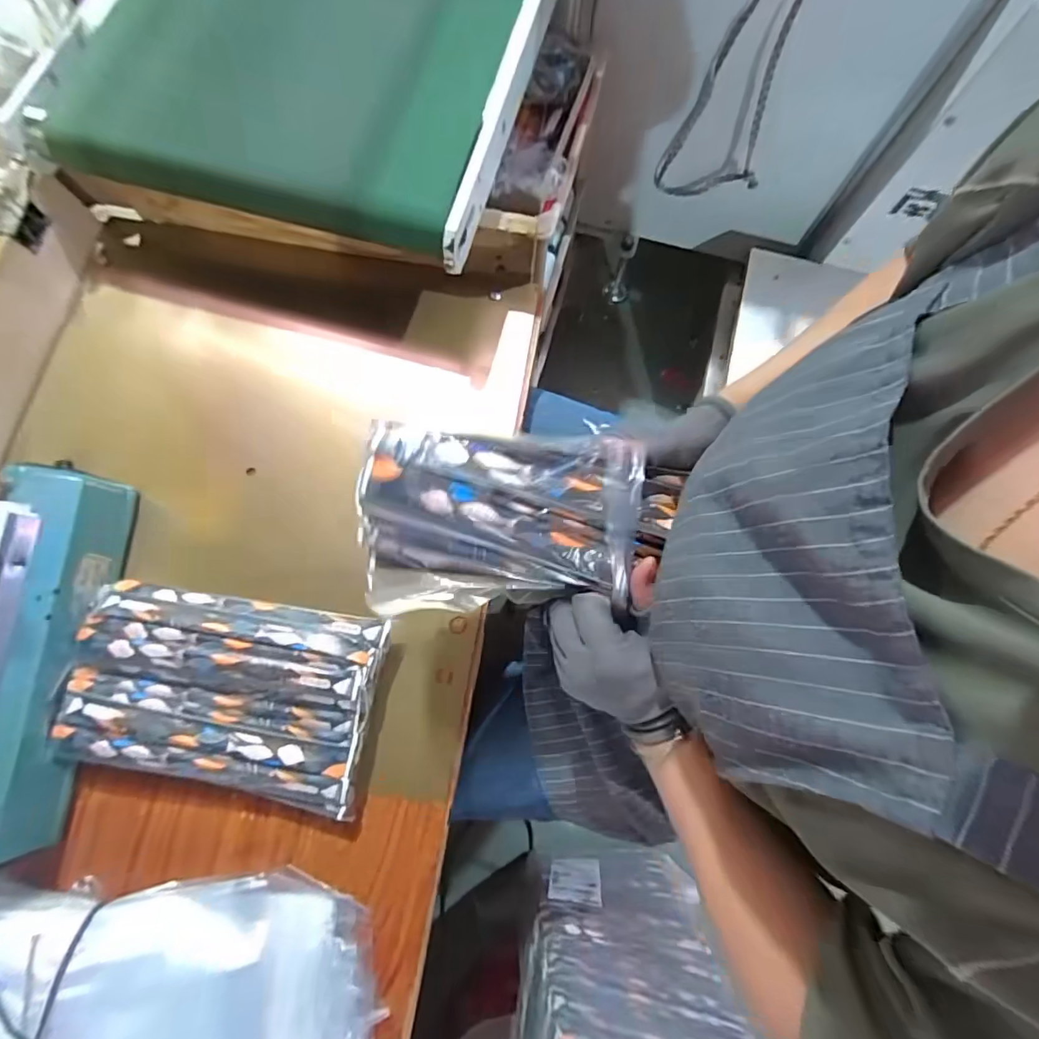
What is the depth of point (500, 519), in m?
0.313
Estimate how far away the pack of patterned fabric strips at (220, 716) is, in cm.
42.2
